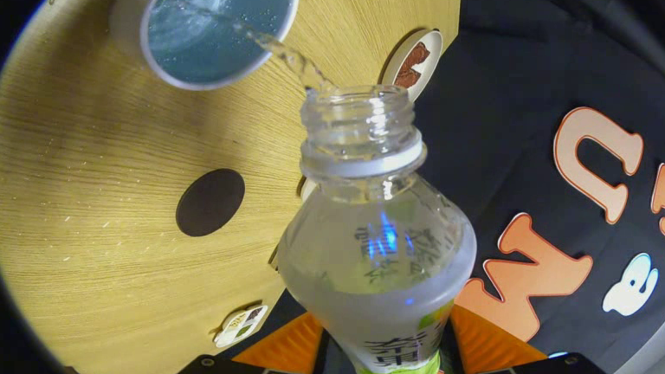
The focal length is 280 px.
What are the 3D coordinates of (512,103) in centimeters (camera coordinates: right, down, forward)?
(45.6, -25.6, 60.2)

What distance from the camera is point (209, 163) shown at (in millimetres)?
297

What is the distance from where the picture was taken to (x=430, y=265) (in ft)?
0.23

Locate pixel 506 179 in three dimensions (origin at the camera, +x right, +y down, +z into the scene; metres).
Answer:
(0.410, -0.020, 0.586)

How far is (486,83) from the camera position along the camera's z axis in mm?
631

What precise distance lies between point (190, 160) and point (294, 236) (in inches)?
9.08

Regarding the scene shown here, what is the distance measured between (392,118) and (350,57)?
373mm

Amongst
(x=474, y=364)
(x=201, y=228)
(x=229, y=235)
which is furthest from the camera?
(x=229, y=235)

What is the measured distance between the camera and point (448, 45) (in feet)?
2.26

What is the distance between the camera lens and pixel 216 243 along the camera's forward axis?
41.3 centimetres

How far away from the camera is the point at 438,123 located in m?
0.66

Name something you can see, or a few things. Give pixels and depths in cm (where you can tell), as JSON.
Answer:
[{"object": "dark round coaster", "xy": [209, 203], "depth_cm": 33.9}, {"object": "white cup", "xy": [216, 18], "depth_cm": 15.6}, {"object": "small white sticker", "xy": [241, 325]}, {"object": "wooden table", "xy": [89, 148]}, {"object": "clear plastic bottle", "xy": [376, 243]}]

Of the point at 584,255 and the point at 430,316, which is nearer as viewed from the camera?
the point at 430,316

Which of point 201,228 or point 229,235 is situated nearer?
point 201,228

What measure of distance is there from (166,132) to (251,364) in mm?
217

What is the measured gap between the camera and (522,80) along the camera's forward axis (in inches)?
23.52

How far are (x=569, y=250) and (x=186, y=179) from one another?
2.594 feet

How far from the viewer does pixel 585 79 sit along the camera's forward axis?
525 millimetres
